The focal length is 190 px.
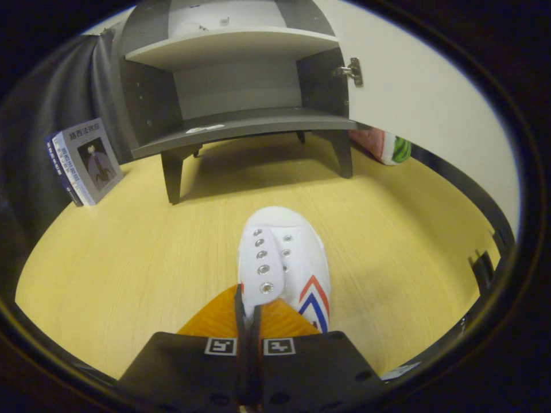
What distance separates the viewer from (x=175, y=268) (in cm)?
17.9

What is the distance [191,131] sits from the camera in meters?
0.230

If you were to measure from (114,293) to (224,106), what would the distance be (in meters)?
0.502

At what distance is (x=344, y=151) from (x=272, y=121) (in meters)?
0.142

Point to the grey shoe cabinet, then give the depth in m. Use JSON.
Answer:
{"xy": [240, 123], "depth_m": 0.239}

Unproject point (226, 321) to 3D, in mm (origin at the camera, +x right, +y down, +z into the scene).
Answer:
(-26, 77, 87)

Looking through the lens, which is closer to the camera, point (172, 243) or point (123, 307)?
point (123, 307)

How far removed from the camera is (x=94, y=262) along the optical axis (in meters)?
0.173

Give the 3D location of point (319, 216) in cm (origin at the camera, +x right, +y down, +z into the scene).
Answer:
(6.0, 1.5, 24.6)

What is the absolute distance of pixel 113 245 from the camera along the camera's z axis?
20.6 cm

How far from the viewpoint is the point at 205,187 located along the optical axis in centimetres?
33.2

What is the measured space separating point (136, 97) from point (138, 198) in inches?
9.68

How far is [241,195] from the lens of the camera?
11.78 inches

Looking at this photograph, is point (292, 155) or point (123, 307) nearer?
point (123, 307)

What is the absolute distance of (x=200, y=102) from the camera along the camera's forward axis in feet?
1.255

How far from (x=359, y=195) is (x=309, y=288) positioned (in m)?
0.212

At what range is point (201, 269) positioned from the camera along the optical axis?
17.9 cm

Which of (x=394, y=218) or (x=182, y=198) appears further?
(x=182, y=198)

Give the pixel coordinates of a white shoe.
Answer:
(287, 260)
